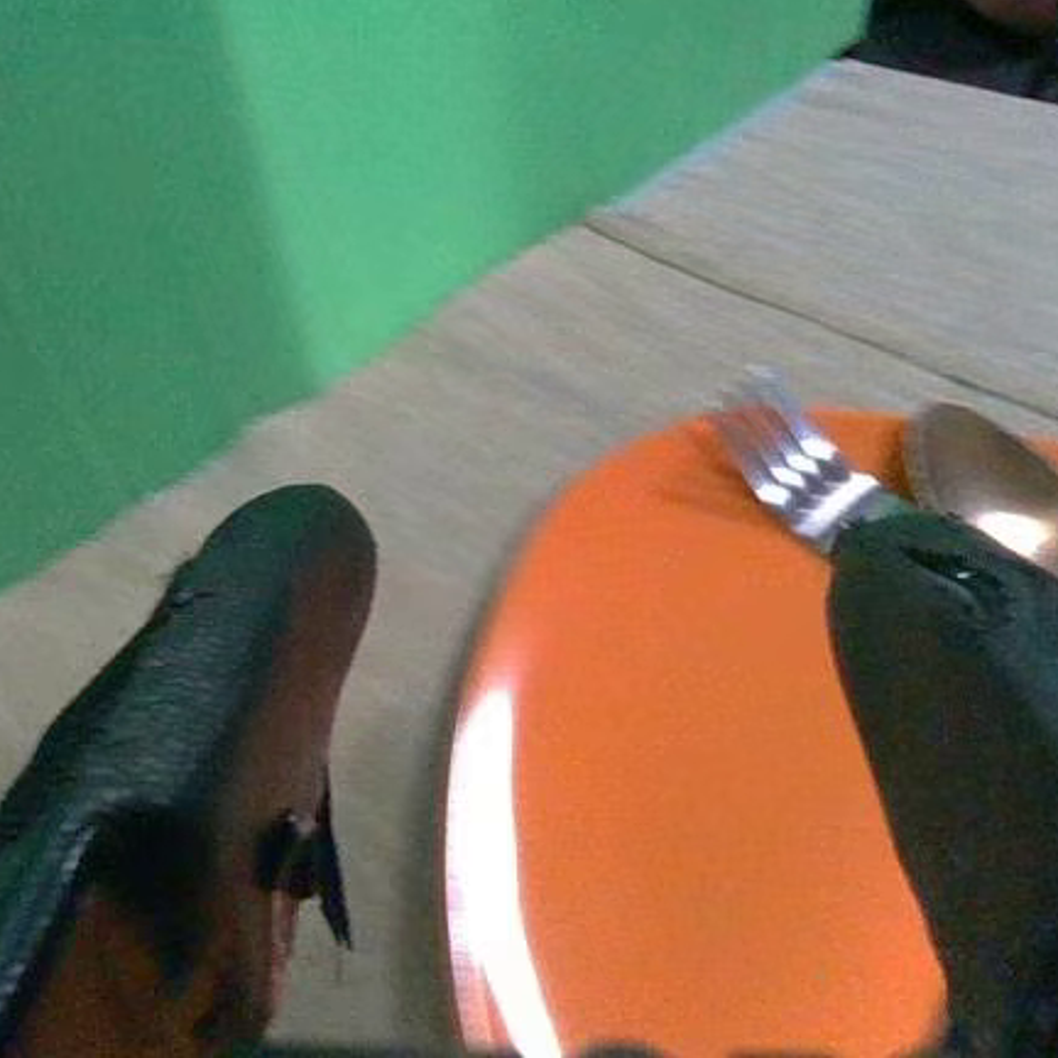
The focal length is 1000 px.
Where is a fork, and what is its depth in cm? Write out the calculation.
Pixel: (792, 464)
Edge pixels: (765, 505), (828, 440)
Size in the image = sqrt((828 - 765)^2 + (505 - 440)^2) = 91 px
Actual size ≈ 2.4 cm
Distance = focal length * actual size / size in the image = 1000 * 2.4 / 91 = 26.4 cm
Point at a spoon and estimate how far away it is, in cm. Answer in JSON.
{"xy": [973, 471], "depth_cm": 25.4}
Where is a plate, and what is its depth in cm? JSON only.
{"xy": [679, 880], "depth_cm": 19.9}
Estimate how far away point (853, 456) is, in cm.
27.5
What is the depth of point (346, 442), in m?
0.314
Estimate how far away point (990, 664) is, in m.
0.071
